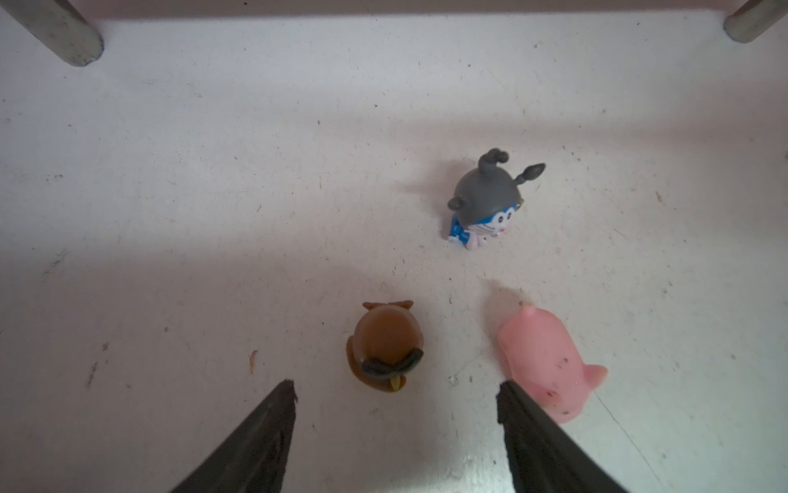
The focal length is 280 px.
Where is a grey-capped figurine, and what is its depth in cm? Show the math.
Location: (485, 202)
Opposite edges: (461, 178), (513, 212)
Size in pixels = √((513 − 461)² + (212 − 178)²) = 62 px
True size ≈ 2.6 cm
Distance = focal length × true size / size in pixels = 280 × 2.6 / 62 = 11.7 cm
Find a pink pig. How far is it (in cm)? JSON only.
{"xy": [551, 372], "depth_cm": 11.4}
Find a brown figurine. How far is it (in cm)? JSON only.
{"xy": [384, 346], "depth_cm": 9.8}
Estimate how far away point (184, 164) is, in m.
0.150
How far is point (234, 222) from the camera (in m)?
0.145
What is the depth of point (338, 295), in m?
0.140
